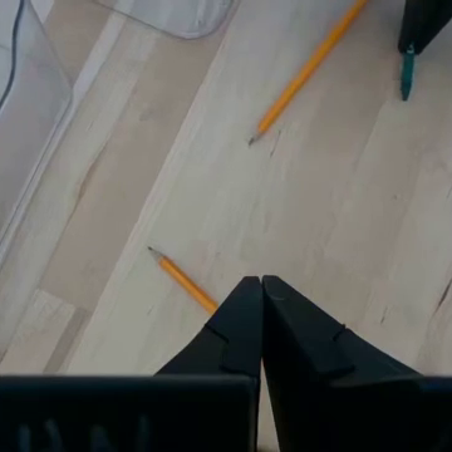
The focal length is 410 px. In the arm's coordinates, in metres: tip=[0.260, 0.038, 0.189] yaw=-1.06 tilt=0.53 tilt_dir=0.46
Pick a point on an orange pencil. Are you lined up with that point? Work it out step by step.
Orange pencil: pixel (342, 25)
Spot straight below the gripper: (229, 304)
Offset right in the picture ≈ 0.094 m
Offset up in the picture ≈ 0.226 m
Picture right, in the arm's axes = (cos(yaw), sin(yaw)) = (cos(-1.06), sin(-1.06)) = (0.489, -0.872)
Picture up, in the arm's axes = (-sin(yaw), cos(yaw)) = (0.872, 0.489)
Move = offset right × picture right + offset up × picture up = 0.094 × (0.489, -0.872) + 0.226 × (0.872, 0.489) = (0.243, 0.029) m
Goal = tip + move = (0.260, 0.038) + (0.243, 0.029) = (0.503, 0.067) m
Distance to move = √(0.243² + 0.029²) = 0.245 m
Lined up (within 0.02 m)? 0.245 ≥ 0.02, so no
